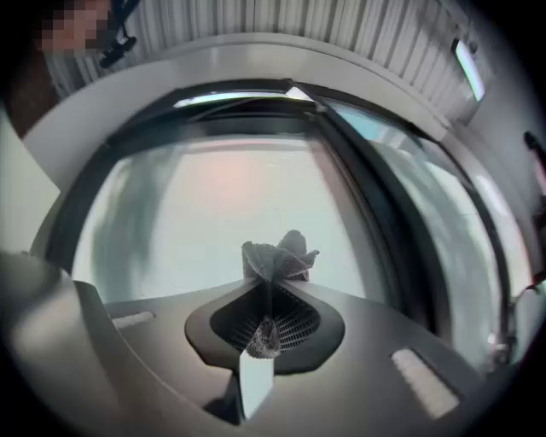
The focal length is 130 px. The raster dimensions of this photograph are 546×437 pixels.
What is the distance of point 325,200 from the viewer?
0.26m

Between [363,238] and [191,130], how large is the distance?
0.53 m

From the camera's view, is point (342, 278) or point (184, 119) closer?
point (342, 278)

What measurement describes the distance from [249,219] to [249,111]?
31.4cm

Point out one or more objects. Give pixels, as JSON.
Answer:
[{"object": "crumpled grey mesh cloth", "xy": [275, 256]}]

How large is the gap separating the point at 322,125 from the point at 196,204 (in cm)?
36.7

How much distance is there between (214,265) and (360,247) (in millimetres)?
244

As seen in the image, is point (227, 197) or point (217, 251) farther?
point (227, 197)

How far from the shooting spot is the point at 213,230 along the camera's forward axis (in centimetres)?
22.0

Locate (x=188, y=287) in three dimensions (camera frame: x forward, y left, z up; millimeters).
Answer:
(170, 136, -113)

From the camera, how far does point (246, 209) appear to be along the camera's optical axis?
244mm

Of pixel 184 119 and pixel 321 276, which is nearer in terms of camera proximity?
pixel 321 276

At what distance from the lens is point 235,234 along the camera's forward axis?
0.22 m

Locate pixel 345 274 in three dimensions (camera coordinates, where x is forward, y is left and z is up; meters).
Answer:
(0.188, -0.120, -0.096)

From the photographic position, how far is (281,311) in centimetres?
8.8

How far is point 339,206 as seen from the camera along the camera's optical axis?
24.9 cm

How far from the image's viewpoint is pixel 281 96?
1.021ft

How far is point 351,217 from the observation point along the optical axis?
0.706 feet
